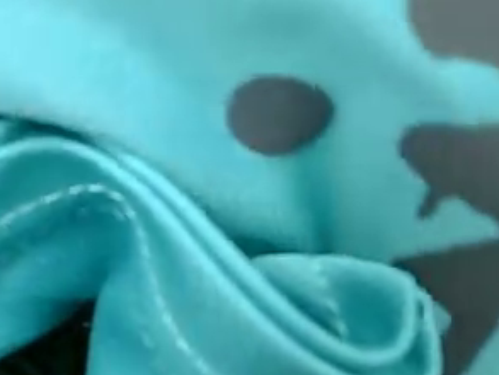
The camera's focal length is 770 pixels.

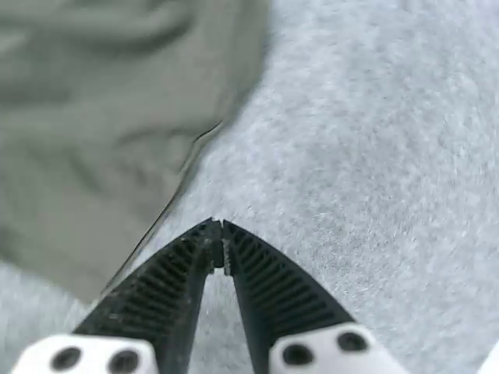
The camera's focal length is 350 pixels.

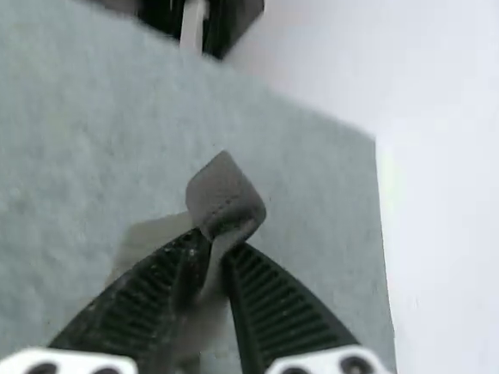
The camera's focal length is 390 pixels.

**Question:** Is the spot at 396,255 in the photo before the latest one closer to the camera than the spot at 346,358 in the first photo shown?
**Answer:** No.

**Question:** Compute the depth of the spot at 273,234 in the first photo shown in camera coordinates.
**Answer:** 4.0 inches.

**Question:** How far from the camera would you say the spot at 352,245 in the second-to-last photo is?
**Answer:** 11.4 inches.

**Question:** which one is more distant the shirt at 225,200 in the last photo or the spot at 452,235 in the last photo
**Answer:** The spot at 452,235 in the last photo.

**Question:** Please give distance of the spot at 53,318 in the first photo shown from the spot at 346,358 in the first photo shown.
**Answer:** 1.6 inches.

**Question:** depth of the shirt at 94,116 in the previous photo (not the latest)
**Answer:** 8.2 inches.

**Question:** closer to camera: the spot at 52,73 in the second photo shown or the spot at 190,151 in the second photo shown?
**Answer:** The spot at 52,73 in the second photo shown.

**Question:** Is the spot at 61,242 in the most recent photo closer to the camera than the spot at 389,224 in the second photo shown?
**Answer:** No.

